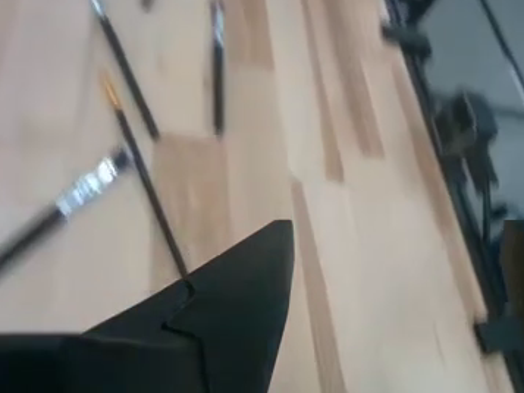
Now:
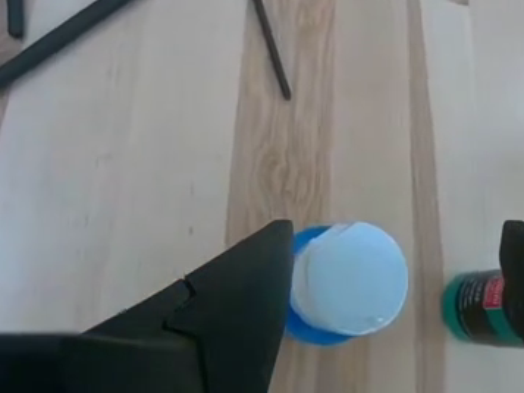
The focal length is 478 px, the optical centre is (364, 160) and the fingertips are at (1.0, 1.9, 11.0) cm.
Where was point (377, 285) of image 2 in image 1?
out of view
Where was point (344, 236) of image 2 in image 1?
out of view
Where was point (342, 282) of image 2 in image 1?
out of view
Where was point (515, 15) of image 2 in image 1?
[385, 180]
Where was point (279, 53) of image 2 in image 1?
[184, 262]
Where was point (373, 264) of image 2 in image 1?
out of view
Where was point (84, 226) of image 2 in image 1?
out of view
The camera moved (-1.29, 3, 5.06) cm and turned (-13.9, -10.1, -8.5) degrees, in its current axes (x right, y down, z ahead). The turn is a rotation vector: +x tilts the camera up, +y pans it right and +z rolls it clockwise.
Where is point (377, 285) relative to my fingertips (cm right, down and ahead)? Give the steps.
Match in image 1: out of view, so can't triangulate
Estimated depth ≈ 12.1 cm
Right of the camera = (x − centre x) × depth / focal length = (377 − 364) × 12.1 / 478 = 0.3 cm
Down from the camera = (y − centre y) × depth / focal length = (285 − 160) × 12.1 / 478 = 3.2 cm
From the fingertips = (right, down, depth) − fingertips = (0.3, 3.2, 12.1) − (1.0, 1.9, 11.0) = (-0.7, 1.3, 1.1) cm
Between the fingers? maybe
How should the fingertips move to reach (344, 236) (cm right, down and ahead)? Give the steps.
Match in image 1: out of view, so can't triangulate
Estimated depth ≈ 12.3 cm
Right of the camera = (x − centre x) × depth / focal length = (344 − 364) × 12.3 / 478 = -0.5 cm
Down from the camera = (y − centre y) × depth / focal length = (236 − 160) × 12.3 / 478 = 2.0 cm
From the fingertips = (right, down, depth) − fingertips = (-0.5, 2.0, 12.3) − (1.0, 1.9, 11.0) = (-1.5, 0.1, 1.3) cm
Between the fingers? maybe
